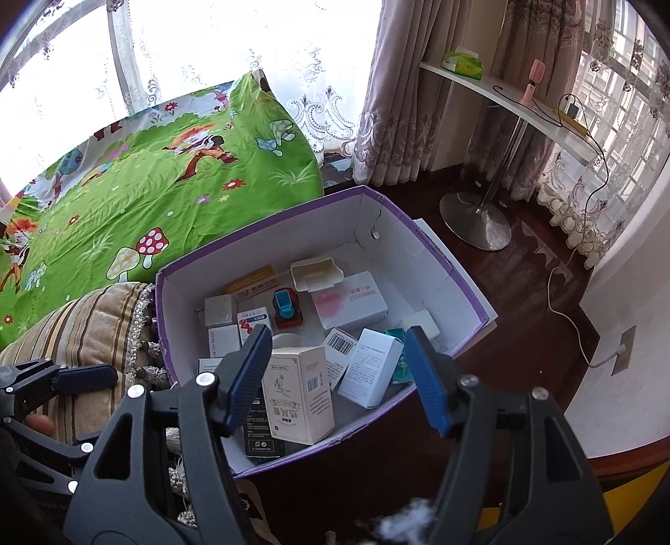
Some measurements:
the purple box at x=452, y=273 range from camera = 27 centimeters
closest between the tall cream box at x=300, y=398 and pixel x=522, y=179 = The tall cream box at x=300, y=398
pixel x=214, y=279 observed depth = 32 centimeters
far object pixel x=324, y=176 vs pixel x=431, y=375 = Pixel x=324, y=176
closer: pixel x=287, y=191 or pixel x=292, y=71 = Pixel x=287, y=191
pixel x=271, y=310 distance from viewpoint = 35 centimeters
